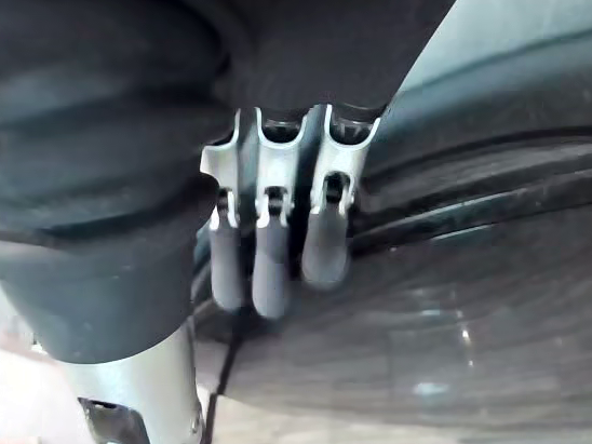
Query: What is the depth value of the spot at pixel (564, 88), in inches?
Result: It's 3.1 inches away.
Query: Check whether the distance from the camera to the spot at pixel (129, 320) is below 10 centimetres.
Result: Yes
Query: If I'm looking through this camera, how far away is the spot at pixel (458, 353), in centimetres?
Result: Roughly 11.7 centimetres.
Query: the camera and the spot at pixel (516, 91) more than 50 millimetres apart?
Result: Yes
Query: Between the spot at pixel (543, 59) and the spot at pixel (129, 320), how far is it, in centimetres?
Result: My estimate is 10.7 centimetres.
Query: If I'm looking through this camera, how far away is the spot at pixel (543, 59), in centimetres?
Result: It's about 8.0 centimetres away.
